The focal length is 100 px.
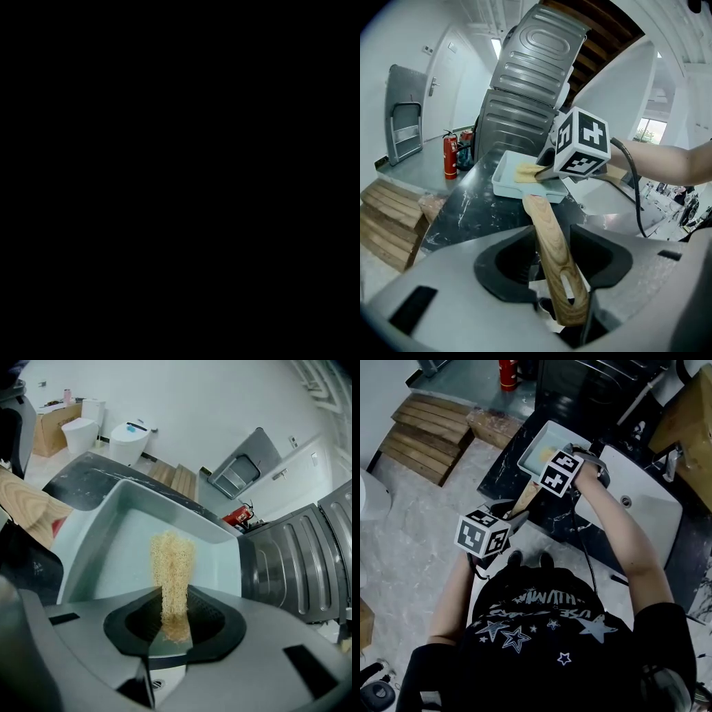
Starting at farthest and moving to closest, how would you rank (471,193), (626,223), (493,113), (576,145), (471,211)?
(493,113), (626,223), (471,193), (471,211), (576,145)

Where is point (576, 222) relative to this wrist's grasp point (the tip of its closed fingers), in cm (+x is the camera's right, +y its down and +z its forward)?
(6.1, 4.7, 9.3)

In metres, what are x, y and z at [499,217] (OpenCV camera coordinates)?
(-0.061, 0.069, 0.165)

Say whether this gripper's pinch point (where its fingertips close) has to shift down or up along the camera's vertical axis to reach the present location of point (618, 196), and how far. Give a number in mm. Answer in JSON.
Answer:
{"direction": "down", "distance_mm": 60}

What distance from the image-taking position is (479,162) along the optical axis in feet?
0.993

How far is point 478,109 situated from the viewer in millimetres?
3107

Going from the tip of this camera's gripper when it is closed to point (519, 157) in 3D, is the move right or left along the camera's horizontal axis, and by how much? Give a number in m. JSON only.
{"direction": "left", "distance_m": 0.084}

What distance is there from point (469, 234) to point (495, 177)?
11.3 cm

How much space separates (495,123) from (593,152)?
2.435 feet

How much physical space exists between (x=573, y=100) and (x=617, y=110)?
147.7cm

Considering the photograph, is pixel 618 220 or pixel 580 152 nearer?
pixel 580 152

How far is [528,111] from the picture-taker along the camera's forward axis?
2.148ft

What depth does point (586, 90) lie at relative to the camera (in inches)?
63.49

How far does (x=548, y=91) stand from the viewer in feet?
1.952

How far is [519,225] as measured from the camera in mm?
161

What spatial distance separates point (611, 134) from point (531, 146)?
1.013 metres

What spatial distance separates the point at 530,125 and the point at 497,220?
704mm

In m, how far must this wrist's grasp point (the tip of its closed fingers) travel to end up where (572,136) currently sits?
0.103

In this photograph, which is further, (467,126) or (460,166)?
(467,126)

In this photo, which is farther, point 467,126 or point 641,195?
point 467,126

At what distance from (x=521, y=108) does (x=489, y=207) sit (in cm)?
69.4

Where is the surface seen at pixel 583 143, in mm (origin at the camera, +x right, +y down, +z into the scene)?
(57, -40, 115)

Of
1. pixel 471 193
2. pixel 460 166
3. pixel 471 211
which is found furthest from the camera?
pixel 460 166

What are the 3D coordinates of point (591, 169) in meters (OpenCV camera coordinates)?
(0.089, -0.011, 0.151)

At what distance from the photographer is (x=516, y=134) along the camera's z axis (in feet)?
2.398

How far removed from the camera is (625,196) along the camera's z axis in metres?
0.467

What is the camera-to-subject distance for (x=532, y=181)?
28.5 cm
